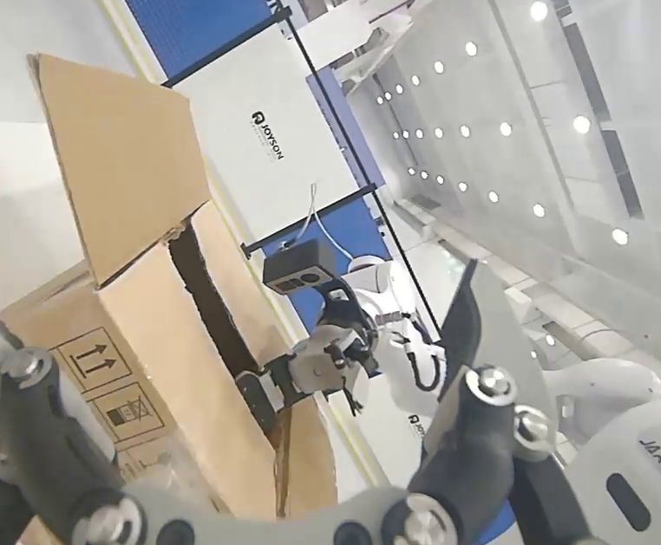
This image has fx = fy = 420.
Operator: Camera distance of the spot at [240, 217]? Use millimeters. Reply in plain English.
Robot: From where the picture was taken, the spot at [240, 217] is about 3145 millimeters away.
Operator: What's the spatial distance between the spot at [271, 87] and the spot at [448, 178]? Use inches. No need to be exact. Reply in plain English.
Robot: From the spot at [271, 87] to the spot at [448, 178] it is 241 inches.
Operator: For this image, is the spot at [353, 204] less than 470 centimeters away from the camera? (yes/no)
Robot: yes
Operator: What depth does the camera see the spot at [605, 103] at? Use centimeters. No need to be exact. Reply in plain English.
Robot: The estimated depth of the spot at [605, 103] from the camera is 510 centimeters.
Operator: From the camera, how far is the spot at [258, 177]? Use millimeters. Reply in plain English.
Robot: Relative to the camera, the spot at [258, 177] sits at a depth of 3050 millimeters.
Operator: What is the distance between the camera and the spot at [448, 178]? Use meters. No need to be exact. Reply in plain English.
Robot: The spot at [448, 178] has a depth from the camera of 8.35 meters.
